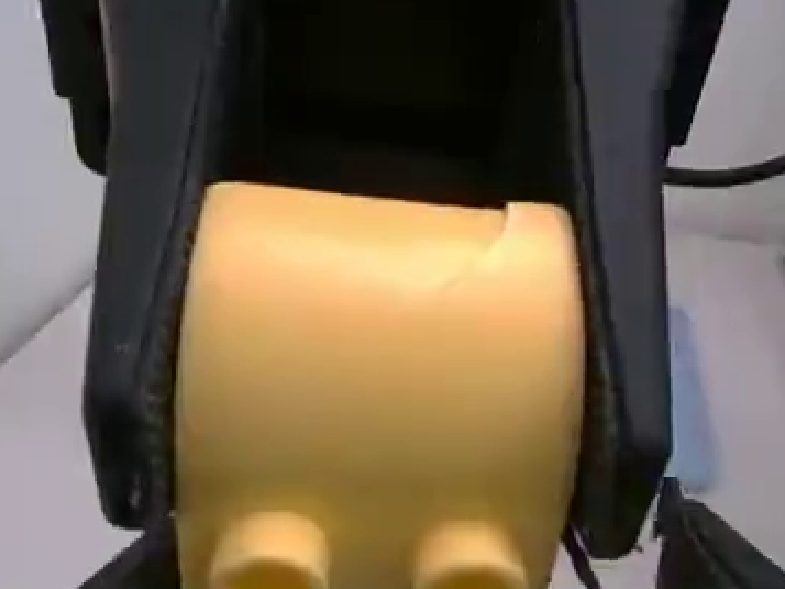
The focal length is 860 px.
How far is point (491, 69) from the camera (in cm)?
12.7
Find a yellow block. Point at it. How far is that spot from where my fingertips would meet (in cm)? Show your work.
Where the fingertips would meet: at (434, 550), depth ≈ 9.5 cm
Yellow block: at (372, 409), depth ≈ 6.5 cm
Forward = object depth − fingertip depth = 6.5 − 9.5 = -3.0 cm
Right of the fingertips ≈ -0.5 cm
Down from the fingertips ≈ -2.2 cm
Total distance = √(forward² + right² + down²) = √((-3.0)² + (-0.5)² + (-2.2)²) = 3.8 cm
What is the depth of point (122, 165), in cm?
7.0
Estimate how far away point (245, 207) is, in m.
0.070
